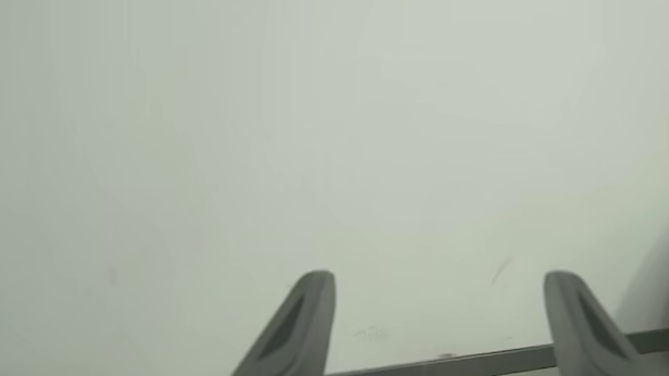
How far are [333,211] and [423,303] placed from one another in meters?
0.19

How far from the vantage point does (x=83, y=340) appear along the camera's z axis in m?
0.69

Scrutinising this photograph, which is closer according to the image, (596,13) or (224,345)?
(596,13)

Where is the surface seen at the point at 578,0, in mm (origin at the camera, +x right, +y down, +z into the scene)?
(252, -197, 527)

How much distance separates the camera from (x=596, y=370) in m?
0.07

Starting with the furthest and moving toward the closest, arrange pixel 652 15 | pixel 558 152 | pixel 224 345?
pixel 224 345
pixel 558 152
pixel 652 15

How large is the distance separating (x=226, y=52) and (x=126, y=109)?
0.368ft

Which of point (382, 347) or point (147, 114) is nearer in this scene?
point (147, 114)

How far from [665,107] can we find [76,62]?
62.5 cm

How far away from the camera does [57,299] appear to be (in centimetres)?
66.2

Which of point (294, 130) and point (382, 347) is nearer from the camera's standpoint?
point (294, 130)

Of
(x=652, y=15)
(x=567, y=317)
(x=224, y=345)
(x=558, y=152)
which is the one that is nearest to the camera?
(x=567, y=317)

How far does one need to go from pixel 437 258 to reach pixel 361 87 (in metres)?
0.24

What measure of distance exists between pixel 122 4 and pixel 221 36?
0.09 meters

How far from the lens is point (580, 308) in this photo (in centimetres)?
8.4

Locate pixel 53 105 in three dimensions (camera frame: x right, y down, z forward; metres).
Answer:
(-0.258, -0.076, 0.566)

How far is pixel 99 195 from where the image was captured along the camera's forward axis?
0.61 m

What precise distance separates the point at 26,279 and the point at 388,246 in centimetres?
39.6

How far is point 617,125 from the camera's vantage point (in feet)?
1.93

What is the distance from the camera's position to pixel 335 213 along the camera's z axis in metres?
0.63

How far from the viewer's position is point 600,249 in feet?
2.21

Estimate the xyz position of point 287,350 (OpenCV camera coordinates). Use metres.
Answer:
(-0.007, 0.025, 0.083)

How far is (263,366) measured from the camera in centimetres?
8.1
